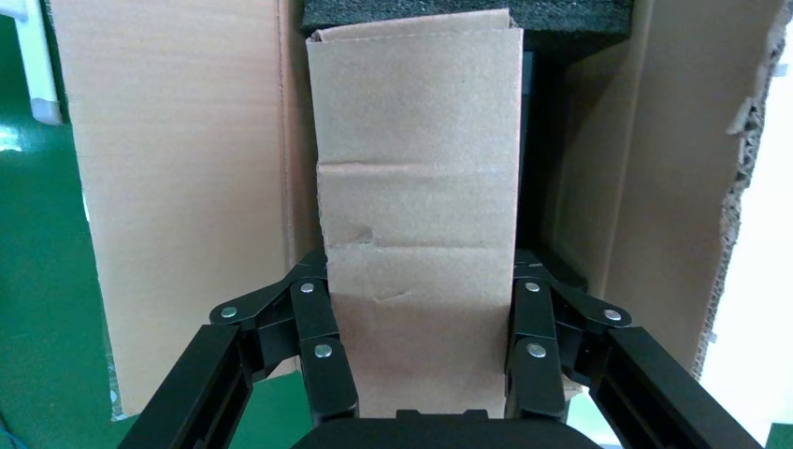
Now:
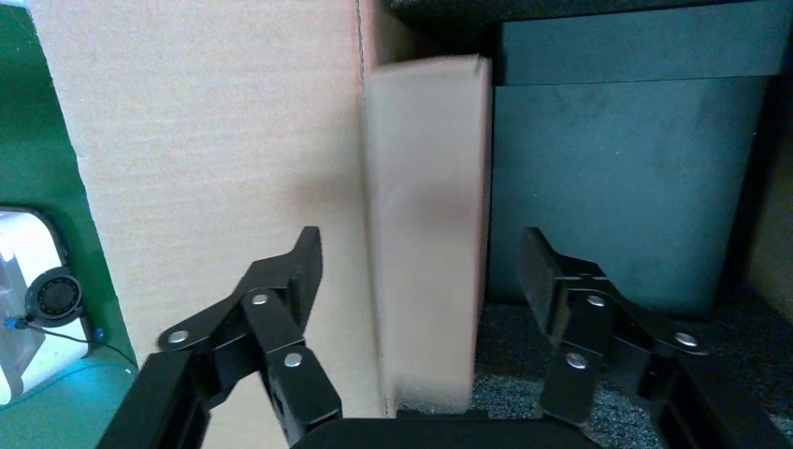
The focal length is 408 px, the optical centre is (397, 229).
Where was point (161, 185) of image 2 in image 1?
[137, 128]
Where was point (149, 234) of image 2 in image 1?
[123, 164]
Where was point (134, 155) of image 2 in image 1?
[119, 105]
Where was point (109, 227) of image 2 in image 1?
[91, 157]
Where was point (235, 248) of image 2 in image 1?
[190, 179]
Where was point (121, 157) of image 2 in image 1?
[108, 105]
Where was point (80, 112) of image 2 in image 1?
[80, 70]
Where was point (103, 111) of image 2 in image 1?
[98, 71]
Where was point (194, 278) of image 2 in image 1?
[155, 200]
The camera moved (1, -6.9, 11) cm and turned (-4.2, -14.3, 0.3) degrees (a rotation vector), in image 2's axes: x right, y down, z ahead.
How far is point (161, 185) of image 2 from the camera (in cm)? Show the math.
Match in image 1: (137, 128)
Lens distortion: small
Corrected for the turn = (137, 128) rotated by (4.2, 14.3, -0.3) degrees = (259, 110)
Parallax in x = 259 - 161 = 98 px
Pixels from centre = 259 - 397 = -138 px
Depth = (focal length * move right - pixels from centre * move ahead) / parallax = (408 * 1 - (-138) * 11) / 98 = (408 - (-1518)) / 98 = 1926 / 98 = 19.7 cm
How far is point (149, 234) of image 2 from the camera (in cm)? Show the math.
Match in image 1: (123, 164)
Lens distortion: small
Corrected for the turn = (123, 164) rotated by (4.2, 14.3, -0.3) degrees = (249, 144)
Parallax in x = 249 - 149 = 100 px
Pixels from centre = 249 - 397 = -148 px
Depth = (focal length * move right - pixels from centre * move ahead) / parallax = (408 * 1 - (-148) * 11) / 100 = (408 - (-1628)) / 100 = 2036 / 100 = 20.4 cm
